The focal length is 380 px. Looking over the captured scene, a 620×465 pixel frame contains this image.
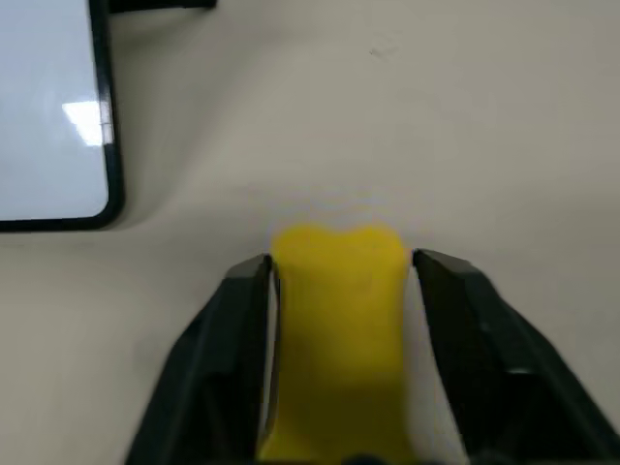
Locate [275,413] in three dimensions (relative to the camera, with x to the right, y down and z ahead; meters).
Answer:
(-0.007, 0.044, 0.092)

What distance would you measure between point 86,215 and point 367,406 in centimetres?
10.0

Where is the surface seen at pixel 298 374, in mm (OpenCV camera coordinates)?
(-1, 34, 92)

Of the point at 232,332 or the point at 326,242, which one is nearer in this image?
the point at 232,332

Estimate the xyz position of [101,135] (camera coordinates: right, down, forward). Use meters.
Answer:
(-0.062, -0.029, 0.115)

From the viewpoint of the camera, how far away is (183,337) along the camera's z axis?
68mm

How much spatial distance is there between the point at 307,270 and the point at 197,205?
0.051 metres

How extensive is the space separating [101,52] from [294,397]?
0.111 meters

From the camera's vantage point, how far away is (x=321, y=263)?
0.100 metres

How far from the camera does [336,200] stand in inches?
5.20

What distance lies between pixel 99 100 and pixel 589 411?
0.138 meters

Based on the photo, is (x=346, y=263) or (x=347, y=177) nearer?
(x=346, y=263)

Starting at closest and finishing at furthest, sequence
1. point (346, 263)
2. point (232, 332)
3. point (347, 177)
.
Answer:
point (232, 332) → point (346, 263) → point (347, 177)

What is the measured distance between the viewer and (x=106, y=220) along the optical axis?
0.396 ft

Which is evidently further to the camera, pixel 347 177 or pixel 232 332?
pixel 347 177

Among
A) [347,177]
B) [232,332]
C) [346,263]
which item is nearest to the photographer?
[232,332]

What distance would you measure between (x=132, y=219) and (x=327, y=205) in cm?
6.6

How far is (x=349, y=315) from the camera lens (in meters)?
0.096

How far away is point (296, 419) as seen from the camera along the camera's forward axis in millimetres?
90

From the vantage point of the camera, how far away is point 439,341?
82mm

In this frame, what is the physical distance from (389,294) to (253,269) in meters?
0.039

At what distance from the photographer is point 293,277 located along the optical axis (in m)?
0.099

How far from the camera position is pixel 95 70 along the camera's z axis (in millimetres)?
112
